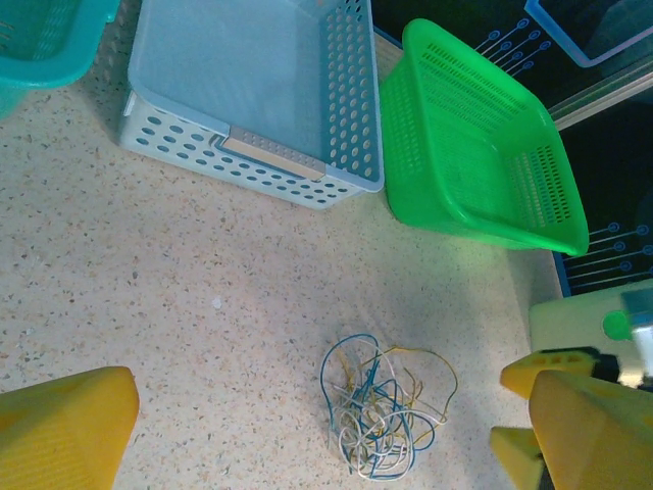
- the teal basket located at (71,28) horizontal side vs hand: left
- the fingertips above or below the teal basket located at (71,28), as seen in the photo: below
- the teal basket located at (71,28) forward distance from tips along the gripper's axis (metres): 0.153
